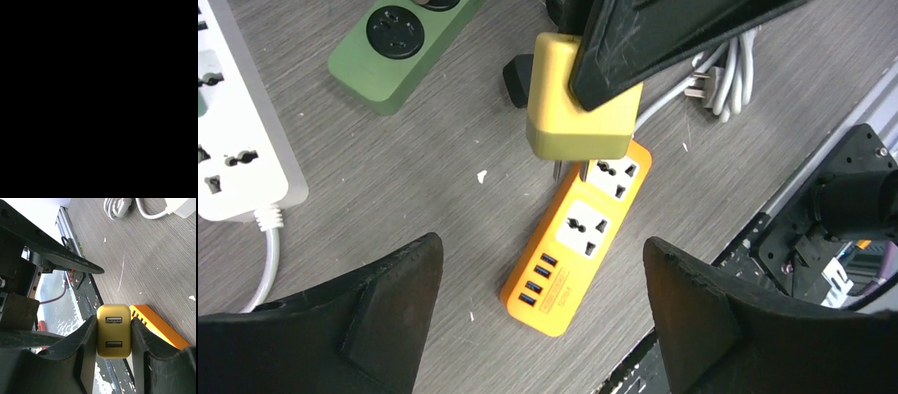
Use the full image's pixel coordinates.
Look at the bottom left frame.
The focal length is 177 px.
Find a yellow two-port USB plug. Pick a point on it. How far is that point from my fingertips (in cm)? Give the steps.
Where the fingertips would meet: at (113, 319), depth ≈ 14.9 cm
Yellow two-port USB plug: at (113, 336), depth ≈ 12.8 cm
Ahead = object depth − fingertip depth = 12.8 − 14.9 = -2.1 cm
Right of the fingertips ≈ 0.0 cm
Down from the fingertips ≈ 1.0 cm
Total distance = √(ahead² + right² + down²) = √((-2.1)² + 0.0² + 1.0²) = 2.3 cm
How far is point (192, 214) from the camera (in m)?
0.252
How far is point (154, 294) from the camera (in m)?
0.305
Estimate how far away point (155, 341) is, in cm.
8.9
